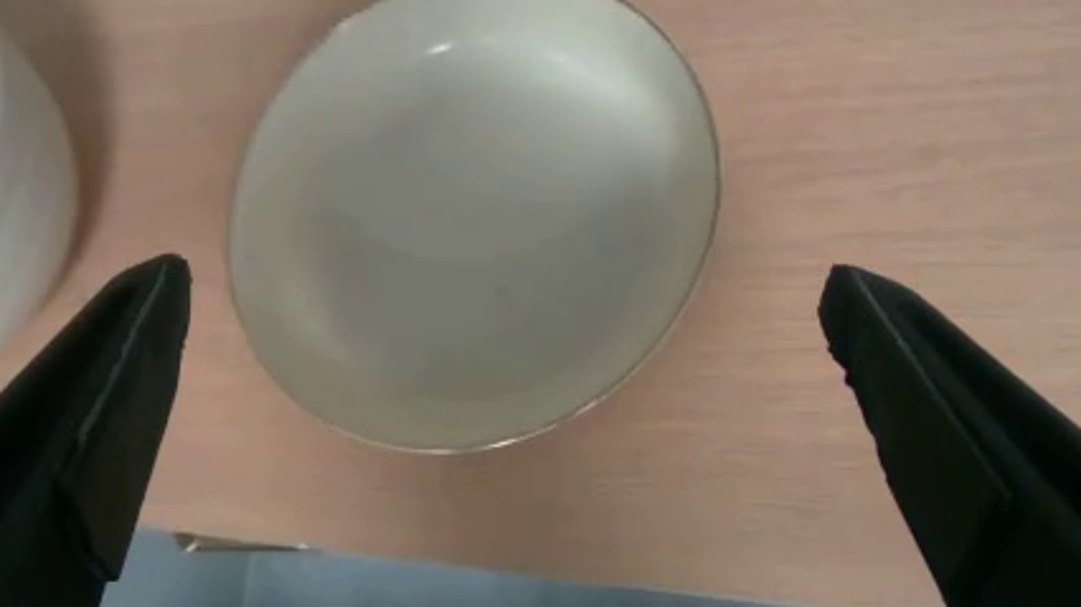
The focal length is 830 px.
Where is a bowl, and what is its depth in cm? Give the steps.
Pixel: (473, 214)
Endpoints: (232, 212), (716, 212)
Apparent span = 716 - 232 = 484 px
Actual span: about 14.5 cm
Distance from the camera = focal length * actual span / apparent span = 830 * 14.5 / 484 = 24.9 cm
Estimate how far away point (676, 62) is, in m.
0.232
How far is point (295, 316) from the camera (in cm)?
25.5
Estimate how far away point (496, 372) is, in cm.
23.7
